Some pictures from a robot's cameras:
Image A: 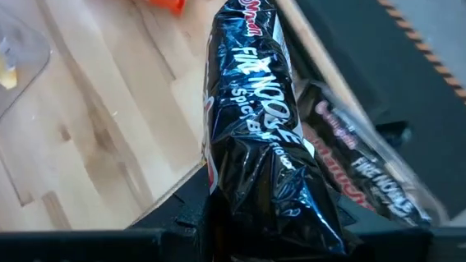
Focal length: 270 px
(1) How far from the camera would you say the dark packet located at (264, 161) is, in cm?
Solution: That's 6.9 centimetres.
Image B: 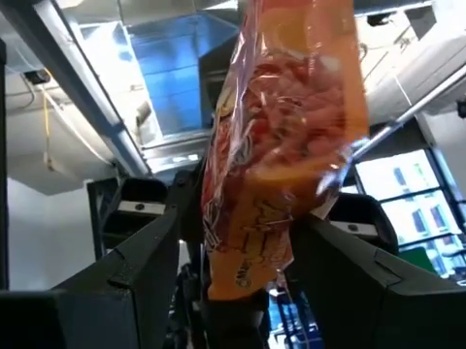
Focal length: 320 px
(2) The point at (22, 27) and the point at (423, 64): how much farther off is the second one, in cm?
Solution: Just about 251.5 centimetres.
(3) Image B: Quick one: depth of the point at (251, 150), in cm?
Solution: Looks like 9.1 centimetres.
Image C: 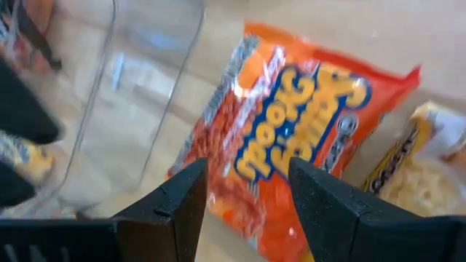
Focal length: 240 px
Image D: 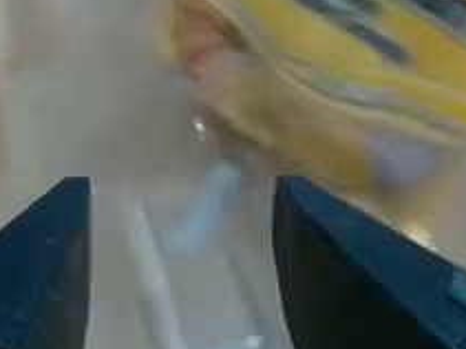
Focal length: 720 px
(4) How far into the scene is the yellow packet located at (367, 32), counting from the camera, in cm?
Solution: Estimated at 24.2 centimetres.
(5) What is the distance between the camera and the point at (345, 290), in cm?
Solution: Roughly 8.2 centimetres.
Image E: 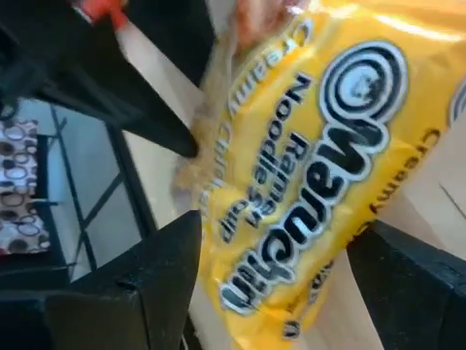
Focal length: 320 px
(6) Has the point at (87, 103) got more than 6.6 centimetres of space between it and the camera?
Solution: Yes
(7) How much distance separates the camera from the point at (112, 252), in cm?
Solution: It's roughly 187.1 centimetres from the lens.
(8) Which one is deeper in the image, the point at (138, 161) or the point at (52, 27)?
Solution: The point at (138, 161), it's more distant.
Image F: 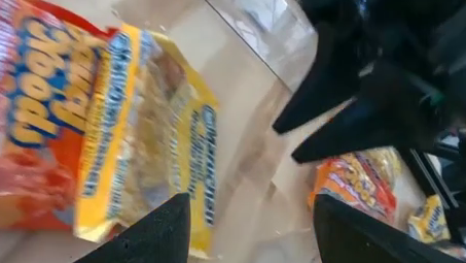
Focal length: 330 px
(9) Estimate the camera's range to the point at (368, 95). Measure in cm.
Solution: It's roughly 19.0 centimetres from the lens.
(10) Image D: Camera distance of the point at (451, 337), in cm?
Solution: Approximately 6.6 centimetres.
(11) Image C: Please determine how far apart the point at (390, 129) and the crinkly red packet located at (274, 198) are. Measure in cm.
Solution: The distance is about 8.6 centimetres.
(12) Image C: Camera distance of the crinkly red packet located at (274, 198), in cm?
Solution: Around 14.3 centimetres.
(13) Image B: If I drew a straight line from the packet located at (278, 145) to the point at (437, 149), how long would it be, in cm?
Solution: roughly 594.3 centimetres
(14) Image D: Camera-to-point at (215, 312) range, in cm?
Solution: Somewhere near 31.2 centimetres.
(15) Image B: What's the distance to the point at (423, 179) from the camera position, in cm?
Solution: The depth is 512.3 centimetres.
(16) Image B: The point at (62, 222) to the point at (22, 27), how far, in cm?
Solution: 313.7 centimetres
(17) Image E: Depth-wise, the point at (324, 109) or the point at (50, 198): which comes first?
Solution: Pretty sure it's the point at (324, 109).
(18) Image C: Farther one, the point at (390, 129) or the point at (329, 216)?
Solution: The point at (390, 129) is farther.
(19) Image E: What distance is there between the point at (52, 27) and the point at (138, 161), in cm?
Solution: ~14.6 centimetres
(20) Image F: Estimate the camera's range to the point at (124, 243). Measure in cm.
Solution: 6.9 centimetres or so.
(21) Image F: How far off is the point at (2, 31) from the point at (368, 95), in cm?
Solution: I get 19.5 centimetres.
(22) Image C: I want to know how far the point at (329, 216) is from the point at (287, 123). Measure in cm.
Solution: That's roughly 7.7 centimetres.
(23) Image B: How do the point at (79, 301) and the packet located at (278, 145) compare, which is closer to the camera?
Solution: The point at (79, 301) is closest.
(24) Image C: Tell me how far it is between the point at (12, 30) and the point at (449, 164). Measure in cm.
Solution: It's about 45.4 centimetres.
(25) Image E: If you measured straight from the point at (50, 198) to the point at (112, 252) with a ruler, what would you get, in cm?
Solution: Approximately 86.6 centimetres.
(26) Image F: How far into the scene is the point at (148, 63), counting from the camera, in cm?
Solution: Roughly 20.4 centimetres.
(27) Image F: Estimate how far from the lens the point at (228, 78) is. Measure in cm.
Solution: 34.4 centimetres.
